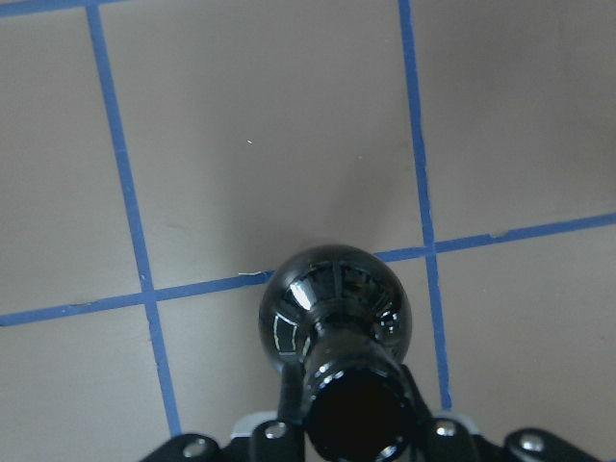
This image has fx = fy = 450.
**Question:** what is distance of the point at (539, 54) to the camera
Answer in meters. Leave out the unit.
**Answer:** 0.373

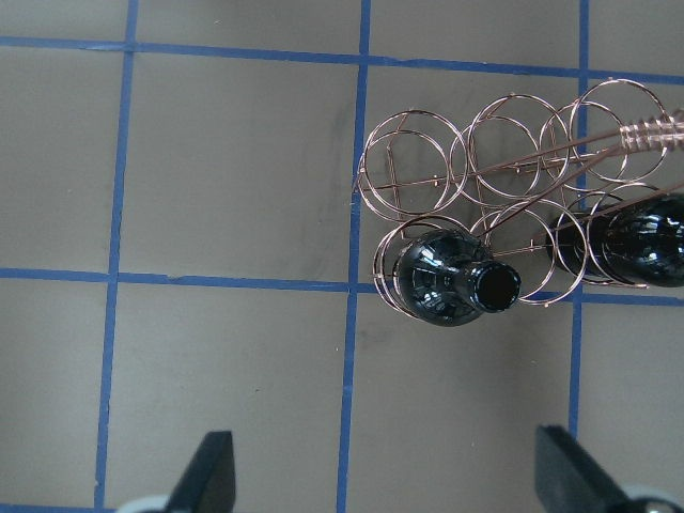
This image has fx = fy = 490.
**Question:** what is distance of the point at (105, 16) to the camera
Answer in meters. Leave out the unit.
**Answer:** 0.509

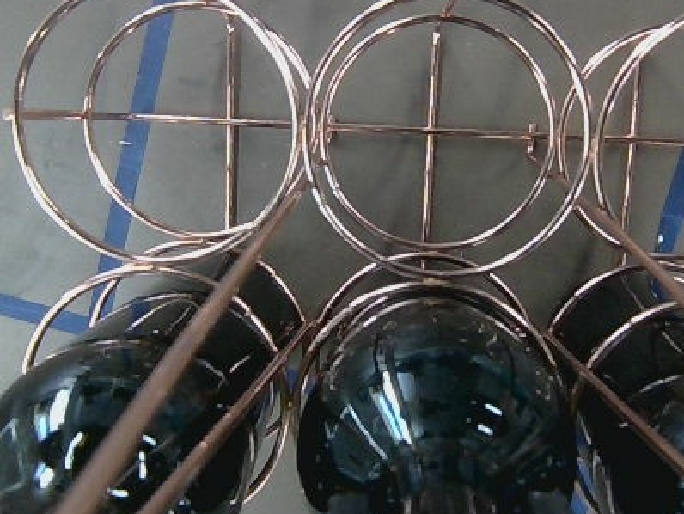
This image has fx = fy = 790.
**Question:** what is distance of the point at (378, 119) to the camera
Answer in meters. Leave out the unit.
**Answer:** 0.347

